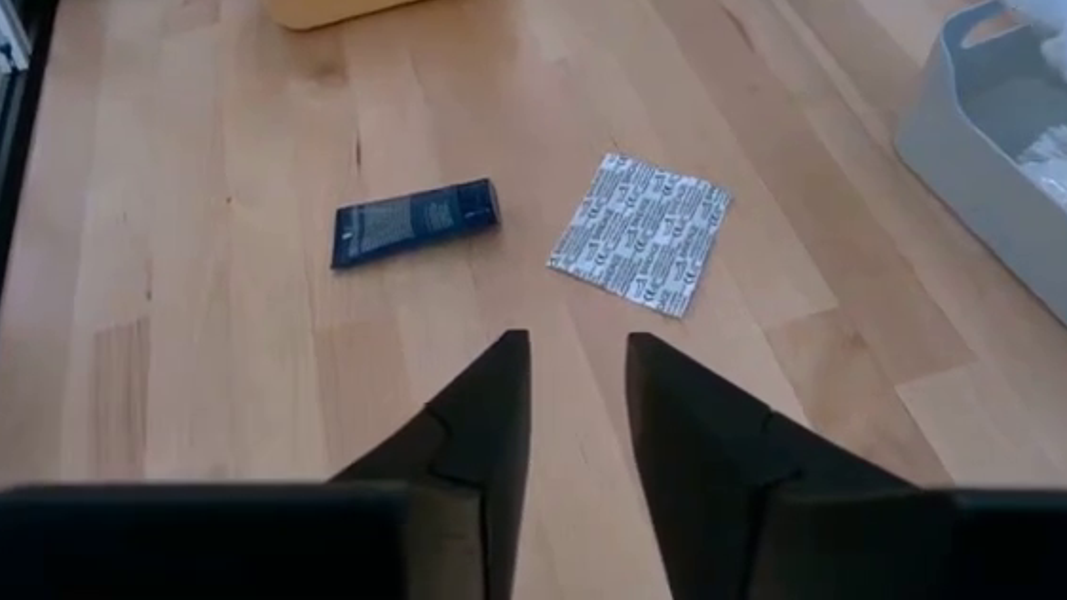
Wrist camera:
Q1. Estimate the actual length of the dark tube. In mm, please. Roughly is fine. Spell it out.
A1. One hundred two millimetres

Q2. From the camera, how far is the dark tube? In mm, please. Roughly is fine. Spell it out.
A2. Three hundred fifty-nine millimetres

